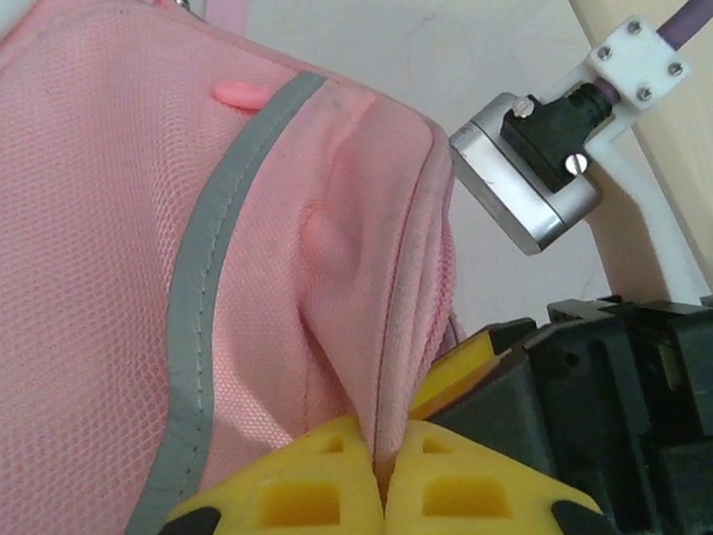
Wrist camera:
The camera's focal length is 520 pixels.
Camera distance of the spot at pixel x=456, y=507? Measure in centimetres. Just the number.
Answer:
7.3
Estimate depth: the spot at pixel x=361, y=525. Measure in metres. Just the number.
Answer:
0.061
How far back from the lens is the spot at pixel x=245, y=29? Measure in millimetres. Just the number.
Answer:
346
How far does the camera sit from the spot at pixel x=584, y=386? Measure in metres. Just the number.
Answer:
0.109
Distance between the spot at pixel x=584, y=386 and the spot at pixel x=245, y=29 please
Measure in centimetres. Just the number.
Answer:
32.4
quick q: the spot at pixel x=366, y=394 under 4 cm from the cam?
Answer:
no
